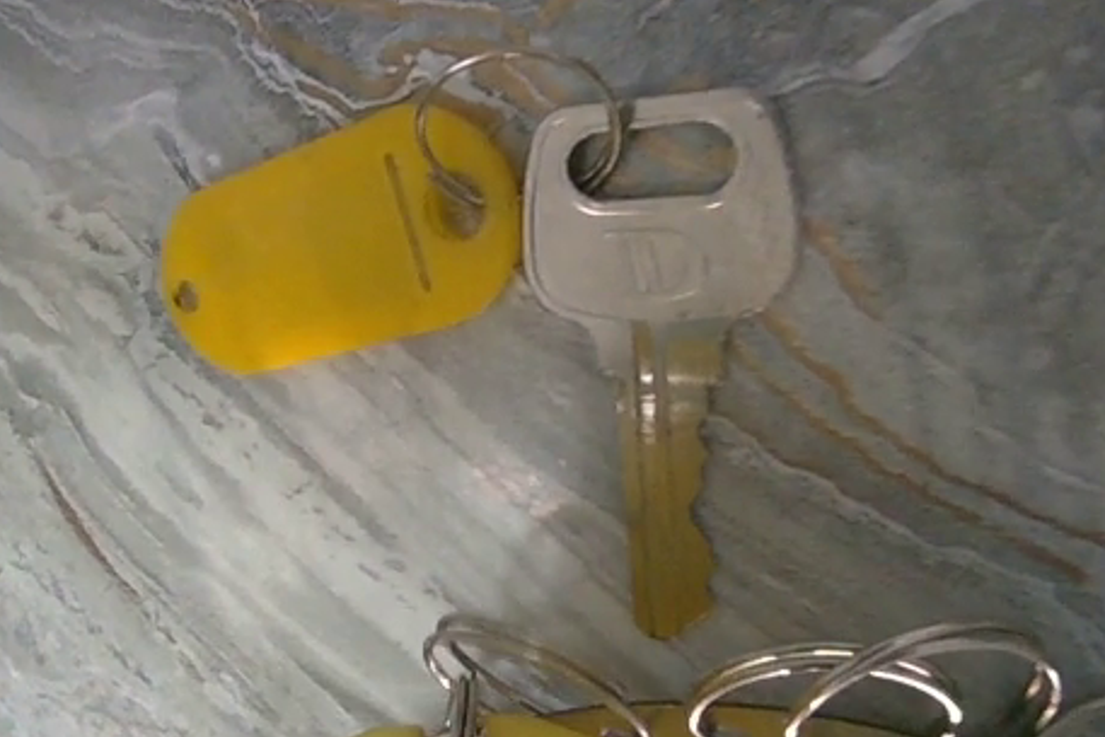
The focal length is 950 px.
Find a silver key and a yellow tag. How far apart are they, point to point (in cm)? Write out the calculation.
Silver key: pixel (661, 274), depth ≈ 8.7 cm
Yellow tag: pixel (322, 252), depth ≈ 10.1 cm
Offset across the image ≈ 3.3 cm
Depth offset = 10.1 − 8.7 = 1.4 cm
Distance = √(offset across the image² + depth offset²) = √(3.3² + 1.4²) = 3.6 cm
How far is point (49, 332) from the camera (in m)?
0.13
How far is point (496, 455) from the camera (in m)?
0.10
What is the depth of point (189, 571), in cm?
12.9
